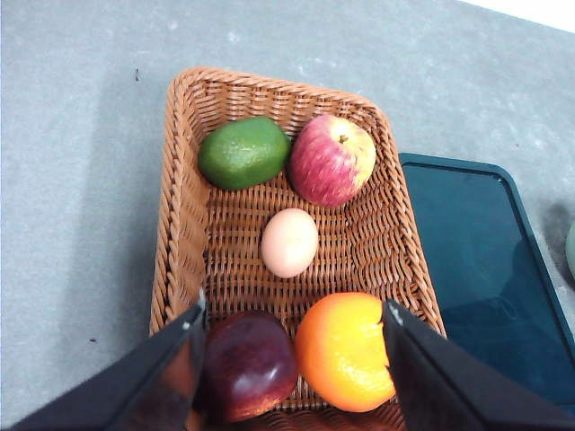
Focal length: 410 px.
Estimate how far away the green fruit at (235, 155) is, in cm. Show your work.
Actual size ≈ 7.8 cm
Endpoints: (200, 167), (288, 138)
Apparent size = √((288 − 200)² + (167 − 138)²) = 93 px
Depth = focal length × actual size / apparent size = 410 × 7.8 / 93 = 34.4 cm
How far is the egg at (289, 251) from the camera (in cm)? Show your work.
Actual size ≈ 5.4 cm
Endpoints: (289, 208), (289, 277)
Apparent size = 277 − 208 = 69 px
Depth = focal length × actual size / apparent size = 410 × 5.4 / 69 = 32.1 cm
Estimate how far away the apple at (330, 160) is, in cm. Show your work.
Actual size ≈ 7.7 cm
Endpoints: (306, 200), (354, 124)
Apparent size = √((354 − 306)² + (200 − 124)²) = 90 px
Depth = focal length × actual size / apparent size = 410 × 7.7 / 90 = 35.1 cm
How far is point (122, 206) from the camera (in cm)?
33.2
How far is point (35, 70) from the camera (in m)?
0.368
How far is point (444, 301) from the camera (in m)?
0.383
